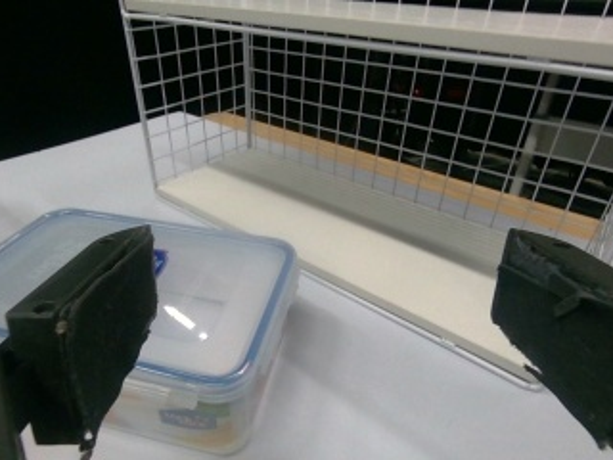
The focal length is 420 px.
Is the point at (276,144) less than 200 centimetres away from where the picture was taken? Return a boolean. true
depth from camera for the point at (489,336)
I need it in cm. Approximately 29 centimetres.
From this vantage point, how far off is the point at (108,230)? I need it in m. Close to 0.29 metres.
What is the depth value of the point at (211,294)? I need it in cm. 23 centimetres from the camera.
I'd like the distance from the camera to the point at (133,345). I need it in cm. Approximately 8 centimetres.
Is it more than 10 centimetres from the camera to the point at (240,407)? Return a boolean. true
